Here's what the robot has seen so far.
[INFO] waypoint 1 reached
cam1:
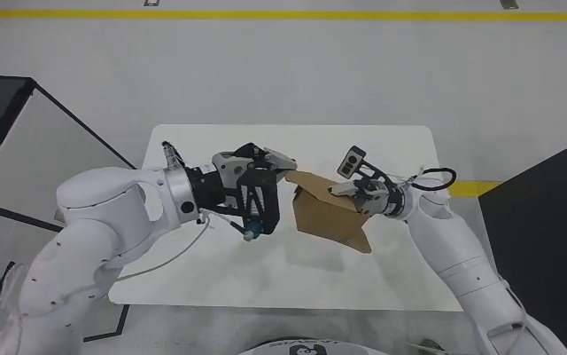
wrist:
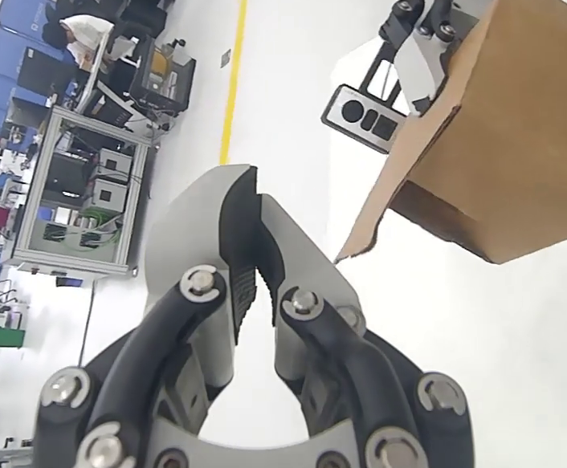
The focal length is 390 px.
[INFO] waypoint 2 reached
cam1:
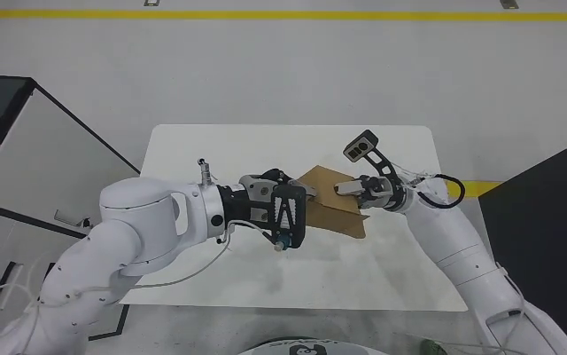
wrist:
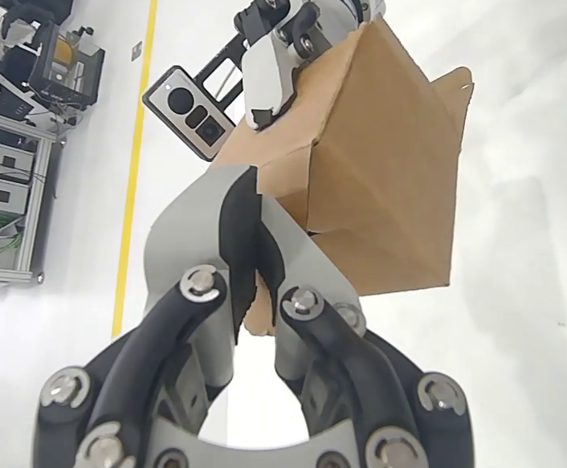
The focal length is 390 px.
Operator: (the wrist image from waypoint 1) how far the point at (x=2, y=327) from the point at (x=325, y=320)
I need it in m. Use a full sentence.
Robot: The distance from the point at (x=2, y=327) to the point at (x=325, y=320) is 7.560 m.
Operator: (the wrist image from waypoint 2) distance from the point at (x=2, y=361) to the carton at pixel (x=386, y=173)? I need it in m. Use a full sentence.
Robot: The carton at pixel (x=386, y=173) lies at a distance from the point at (x=2, y=361) of about 3.762 m.
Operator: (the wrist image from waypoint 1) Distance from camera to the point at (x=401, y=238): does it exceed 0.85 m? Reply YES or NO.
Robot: NO
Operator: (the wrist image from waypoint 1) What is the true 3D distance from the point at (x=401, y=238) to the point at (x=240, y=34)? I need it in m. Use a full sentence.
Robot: The distance from the point at (x=401, y=238) to the point at (x=240, y=34) is 2.431 m.
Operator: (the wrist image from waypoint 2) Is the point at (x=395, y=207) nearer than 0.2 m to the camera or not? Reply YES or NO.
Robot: YES
